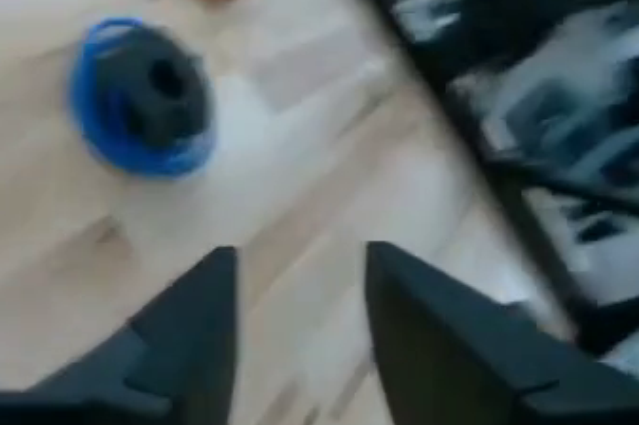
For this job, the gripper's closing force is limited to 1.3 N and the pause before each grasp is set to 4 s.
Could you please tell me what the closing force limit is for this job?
The closing force limit is 1.3 N.
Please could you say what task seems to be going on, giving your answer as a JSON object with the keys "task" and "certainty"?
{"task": "moving an open gripper over a work surface, possibly to pick up or handle an item", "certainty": "low, as the photo is blurry and nothing is clearly held"}
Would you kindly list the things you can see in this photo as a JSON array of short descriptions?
["two dark gripper fingers", "dark part with a round hole", "blue ring-like item around the dark part", "light wooden surface", "black frame or bar", "blurry grey and white items beyond the frame"]
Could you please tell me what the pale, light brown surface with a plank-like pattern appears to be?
It appears to be a wooden tabletop or similar wooden work surface.
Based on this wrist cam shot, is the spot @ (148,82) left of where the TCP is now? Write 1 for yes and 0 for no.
1
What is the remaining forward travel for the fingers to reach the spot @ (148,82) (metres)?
~0.234 meters
